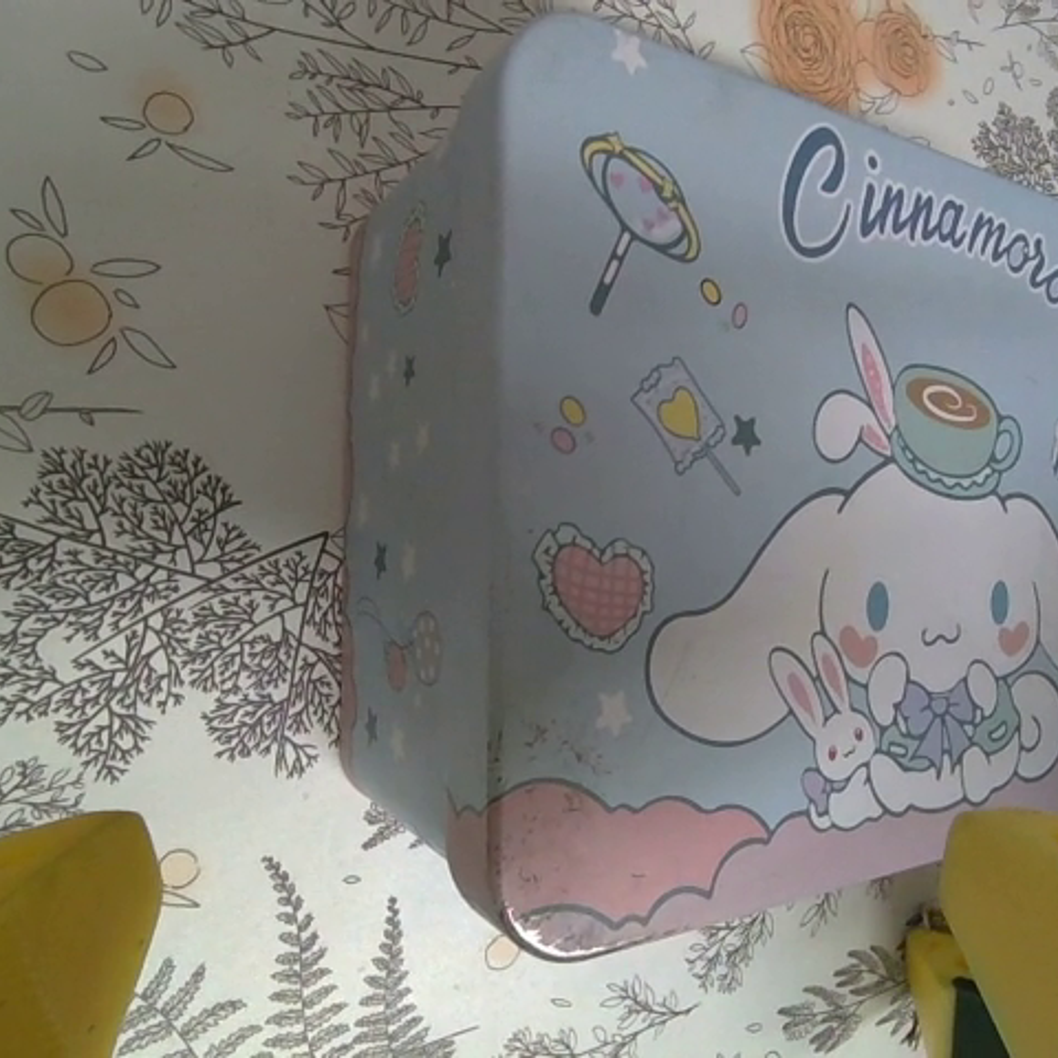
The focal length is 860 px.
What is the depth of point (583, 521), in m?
0.115
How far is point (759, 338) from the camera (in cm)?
13.1
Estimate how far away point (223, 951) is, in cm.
16.0
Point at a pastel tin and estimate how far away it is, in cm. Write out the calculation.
Position in the image: (757, 571)
Edges: (747, 910), (773, 89)
Span in pixels = √((773 - 747)² + (910 - 89)²) = 821 px
Physical span ≈ 12.6 cm
Distance = focal length × physical span / span in pixels = 860 × 12.6 / 821 = 13.2 cm
